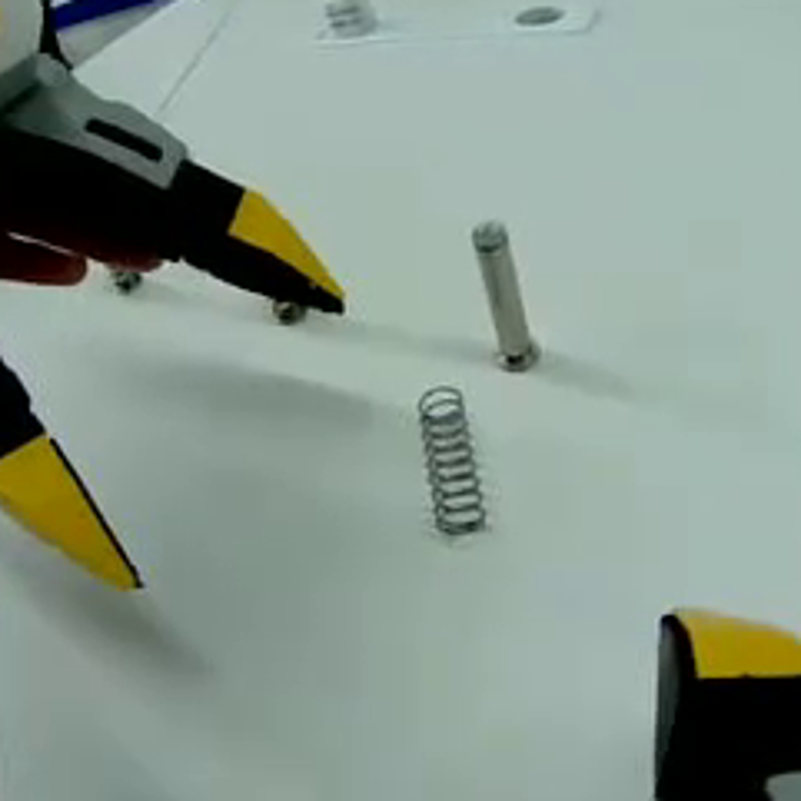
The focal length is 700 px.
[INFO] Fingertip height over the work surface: 6.8 cm
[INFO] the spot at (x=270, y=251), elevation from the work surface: 7.5 cm
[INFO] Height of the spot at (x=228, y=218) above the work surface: 8.9 cm
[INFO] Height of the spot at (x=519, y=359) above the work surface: 0.0 cm
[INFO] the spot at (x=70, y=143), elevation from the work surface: 13.0 cm
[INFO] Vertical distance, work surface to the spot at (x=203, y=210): 9.5 cm
